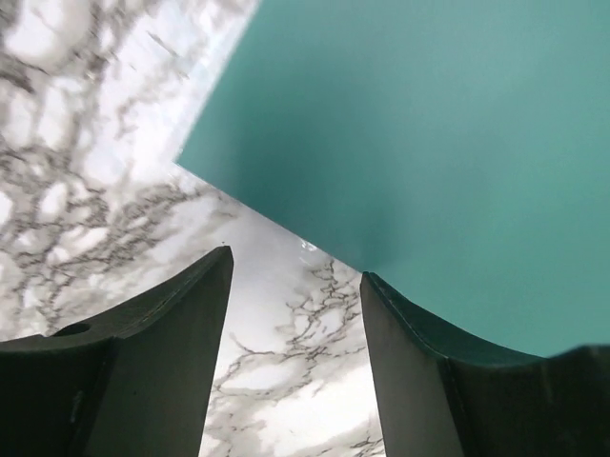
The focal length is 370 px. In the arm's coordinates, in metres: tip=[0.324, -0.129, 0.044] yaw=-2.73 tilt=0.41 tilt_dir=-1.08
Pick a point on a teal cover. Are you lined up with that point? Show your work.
Teal cover: at (424, 138)
Spot straight below the gripper: (296, 242)
Offset right in the image ≈ 0.053 m
Offset up in the image ≈ 0.050 m
Image right, in the arm's axes = (cos(yaw), sin(yaw)) = (cos(-2.73), sin(-2.73)) = (-0.916, -0.400)
Image up, in the arm's axes = (-sin(yaw), cos(yaw)) = (0.400, -0.916)
Move = offset right * image right + offset up * image up = 0.053 * (-0.916, -0.400) + 0.050 * (0.400, -0.916) = (-0.029, -0.067) m
Goal = tip + move = (0.324, -0.129) + (-0.029, -0.067) = (0.295, -0.196) m
Distance to move = sqrt((-0.029)^2 + (-0.067)^2) = 0.073 m
Lined up (within 0.02 m)? 0.073 >= 0.02, so no
